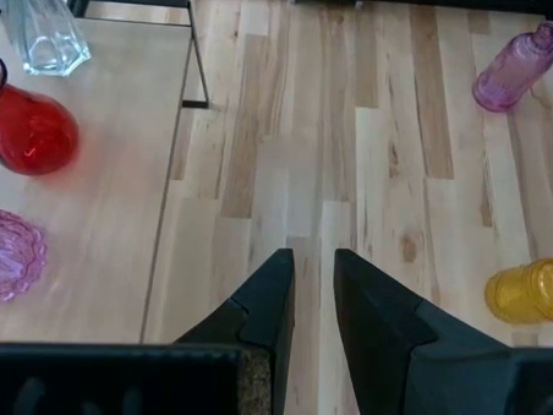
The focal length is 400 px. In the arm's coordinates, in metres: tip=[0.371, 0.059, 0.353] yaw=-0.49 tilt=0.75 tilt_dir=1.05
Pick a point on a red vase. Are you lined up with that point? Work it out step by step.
Red vase: at (28, 125)
Going straight down, the gripper lands at: (286, 343)
Error right in the picture ≈ -0.204 m
Error up in the picture ≈ 0.147 m
Picture right, in the arm's axes = (cos(yaw), sin(yaw)) = (cos(-0.49), sin(-0.49)) = (0.882, -0.471)
Picture up, in the arm's axes = (-sin(yaw), cos(yaw)) = (0.471, 0.882)
Move = error right × picture right + error up × picture up = -0.204 × (0.882, -0.471) + 0.147 × (0.471, 0.882) = (-0.111, 0.226) m
Goal = tip + move = (0.371, 0.059) + (-0.111, 0.226) = (0.260, 0.285) m
Distance to move = √((-0.111)² + 0.226²) = 0.252 m
Lined up (within 0.02 m)? 0.252 ≥ 0.02, so no
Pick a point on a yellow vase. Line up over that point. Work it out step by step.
Yellow vase: at (551, 290)
Going straight down, the gripper lands at: (286, 343)
Error right in the picture ≈ 0.256 m
Error up in the picture ≈ 0.040 m
Picture right, in the arm's axes = (cos(yaw), sin(yaw)) = (cos(-0.49), sin(-0.49)) = (0.882, -0.471)
Picture up, in the arm's axes = (-sin(yaw), cos(yaw)) = (0.471, 0.882)
Move = error right × picture right + error up × picture up = 0.256 × (0.882, -0.471) + 0.040 × (0.471, 0.882) = (0.245, -0.085) m
Goal = tip + move = (0.371, 0.059) + (0.245, -0.085) = (0.616, -0.026) m
Distance to move = √(0.245² + (-0.085)²) = 0.259 m
Already lined up (within 0.02 m)? 0.259 ≥ 0.02, so no
